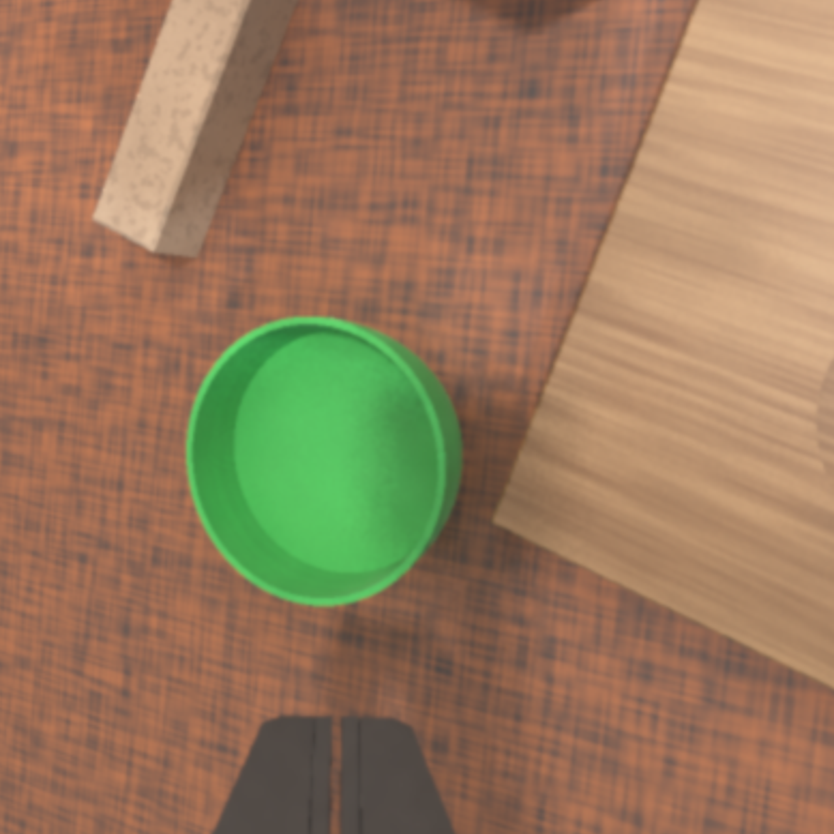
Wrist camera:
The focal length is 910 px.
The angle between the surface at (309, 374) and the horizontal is 0°.
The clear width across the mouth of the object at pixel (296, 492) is 5 cm.
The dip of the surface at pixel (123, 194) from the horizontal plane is 0°.
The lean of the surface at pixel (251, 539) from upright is 7°.
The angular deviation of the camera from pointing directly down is 20°.
